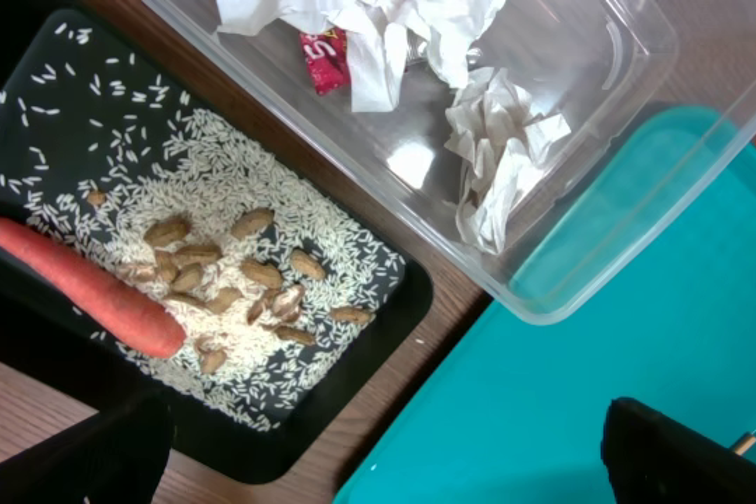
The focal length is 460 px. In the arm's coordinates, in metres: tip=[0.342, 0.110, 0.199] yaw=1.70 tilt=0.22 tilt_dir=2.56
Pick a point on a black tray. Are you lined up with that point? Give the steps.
Black tray: pixel (6, 314)
Going straight down, the gripper lands at: (340, 215)
Offset right in the image ≈ -0.202 m
Offset up in the image ≈ -0.054 m
Image right, in the arm's axes = (cos(yaw), sin(yaw)) = (cos(1.70), sin(1.70)) = (-0.129, 0.992)
Image up, in the arm's axes = (-sin(yaw), cos(yaw)) = (-0.992, -0.129)
Move = offset right × image right + offset up × image up = -0.202 × (-0.129, 0.992) + (-0.054) × (-0.992, -0.129) = (0.080, -0.193) m
Target = tip + move = (0.342, 0.110) + (0.080, -0.193) = (0.422, -0.083) m
Length of the move = √(0.080² + (-0.193)²) = 0.209 m
Lined up (within 0.02 m)? 0.209 ≥ 0.02, so no
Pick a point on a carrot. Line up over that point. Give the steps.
Carrot: pixel (122, 308)
Going straight down, the gripper lands at: (340, 215)
Offset right in the image ≈ -0.130 m
Offset up in the image ≈ -0.050 m
Image right, in the arm's axes = (cos(yaw), sin(yaw)) = (cos(1.70), sin(1.70)) = (-0.129, 0.992)
Image up, in the arm's axes = (-sin(yaw), cos(yaw)) = (-0.992, -0.129)
Move = offset right × image right + offset up × image up = -0.130 × (-0.129, 0.992) + (-0.050) × (-0.992, -0.129) = (0.066, -0.123) m
Target = tip + move = (0.342, 0.110) + (0.066, -0.123) = (0.408, -0.013) m
Length of the move = √(0.066² + (-0.123)²) = 0.140 m
Lined up to begin with (within 0.02 m)? 0.140 ≥ 0.02, so no
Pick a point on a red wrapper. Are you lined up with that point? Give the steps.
Red wrapper: pixel (324, 46)
Going straight down, the gripper lands at: (340, 215)
Offset right in the image ≈ -0.008 m
Offset up in the image ≈ 0.094 m
Image right, in the arm's axes = (cos(yaw), sin(yaw)) = (cos(1.70), sin(1.70)) = (-0.129, 0.992)
Image up, in the arm's axes = (-sin(yaw), cos(yaw)) = (-0.992, -0.129)
Move = offset right × image right + offset up × image up = -0.008 × (-0.129, 0.992) + 0.094 × (-0.992, -0.129) = (-0.092, -0.020) m
Target = tip + move = (0.342, 0.110) + (-0.092, -0.020) = (0.250, 0.090) m
Length of the move = √((-0.092)² + (-0.020)²) = 0.094 m
Lined up (within 0.02 m)? 0.094 ≥ 0.02, so no
